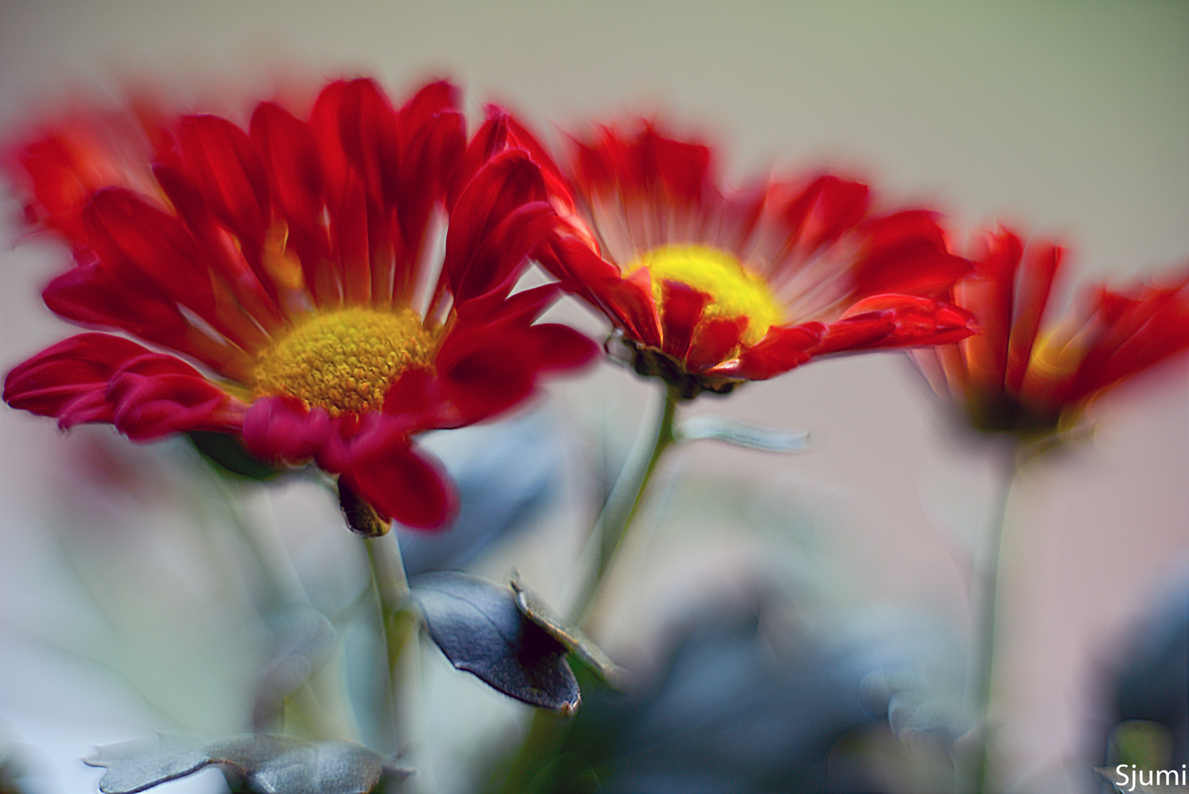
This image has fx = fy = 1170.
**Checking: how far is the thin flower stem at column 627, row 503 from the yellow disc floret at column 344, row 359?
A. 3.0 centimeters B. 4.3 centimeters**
A

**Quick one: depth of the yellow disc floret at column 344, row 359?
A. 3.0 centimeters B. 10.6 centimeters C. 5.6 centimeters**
B

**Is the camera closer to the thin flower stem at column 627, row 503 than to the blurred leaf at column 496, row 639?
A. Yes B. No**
B

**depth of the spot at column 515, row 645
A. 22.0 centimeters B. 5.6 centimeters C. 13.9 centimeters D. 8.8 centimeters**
D

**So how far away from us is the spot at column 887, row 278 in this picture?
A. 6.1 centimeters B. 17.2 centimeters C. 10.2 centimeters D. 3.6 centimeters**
C

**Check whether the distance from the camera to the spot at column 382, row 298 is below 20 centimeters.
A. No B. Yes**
B

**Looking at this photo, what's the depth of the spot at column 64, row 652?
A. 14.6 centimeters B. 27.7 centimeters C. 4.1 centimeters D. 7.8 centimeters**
A

